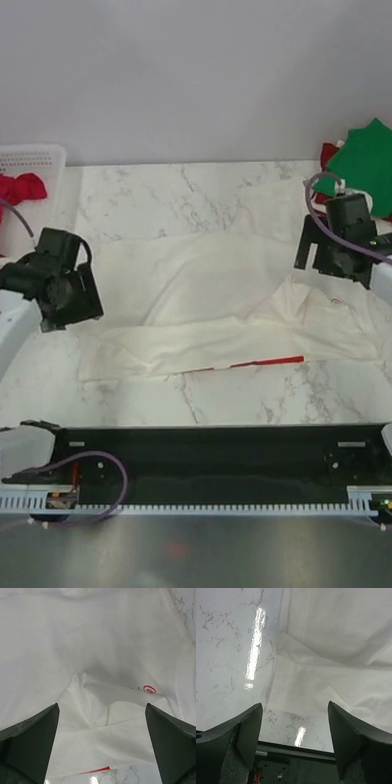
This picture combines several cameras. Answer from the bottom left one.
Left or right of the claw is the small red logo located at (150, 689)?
Right
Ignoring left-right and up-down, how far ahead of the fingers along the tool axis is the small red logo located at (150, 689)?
8.8 centimeters
